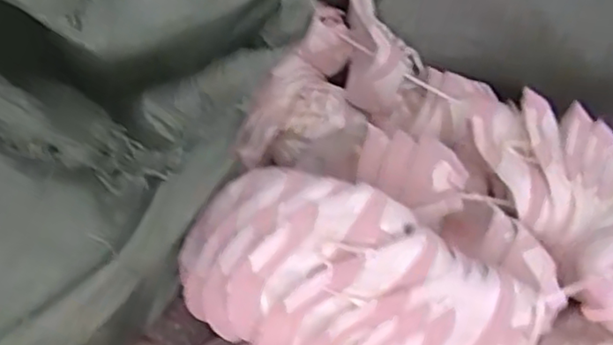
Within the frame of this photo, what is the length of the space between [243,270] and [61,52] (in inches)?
15.81

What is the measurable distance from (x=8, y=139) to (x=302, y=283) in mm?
349

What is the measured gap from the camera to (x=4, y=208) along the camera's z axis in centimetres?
70.9

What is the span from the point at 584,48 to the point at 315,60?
16.73 inches

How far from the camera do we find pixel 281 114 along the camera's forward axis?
1096mm

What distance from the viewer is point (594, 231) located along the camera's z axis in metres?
0.815

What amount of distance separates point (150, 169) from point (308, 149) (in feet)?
1.322

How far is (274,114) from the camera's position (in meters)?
1.098

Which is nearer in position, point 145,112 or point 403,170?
point 145,112

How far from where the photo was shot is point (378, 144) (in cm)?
93.6

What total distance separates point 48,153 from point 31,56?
0.222m

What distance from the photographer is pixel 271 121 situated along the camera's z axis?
1.082 metres

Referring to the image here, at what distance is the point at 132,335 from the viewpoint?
925 millimetres

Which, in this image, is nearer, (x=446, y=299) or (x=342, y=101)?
(x=446, y=299)

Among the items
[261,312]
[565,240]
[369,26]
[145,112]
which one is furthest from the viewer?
[369,26]

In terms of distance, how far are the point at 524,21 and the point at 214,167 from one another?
1.892 ft

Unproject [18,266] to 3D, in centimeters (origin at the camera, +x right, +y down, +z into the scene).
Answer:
(-31.7, 10.3, 70.5)

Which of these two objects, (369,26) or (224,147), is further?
(369,26)

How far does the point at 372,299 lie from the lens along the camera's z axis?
0.672 metres

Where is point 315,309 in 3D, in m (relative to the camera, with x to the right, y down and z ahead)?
(0.009, 0.141, 0.676)

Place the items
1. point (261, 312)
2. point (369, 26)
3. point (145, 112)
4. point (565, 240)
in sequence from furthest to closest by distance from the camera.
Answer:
point (369, 26)
point (565, 240)
point (145, 112)
point (261, 312)

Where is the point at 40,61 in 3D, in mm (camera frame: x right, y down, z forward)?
(-350, -146, 857)

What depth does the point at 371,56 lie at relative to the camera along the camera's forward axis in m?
1.107
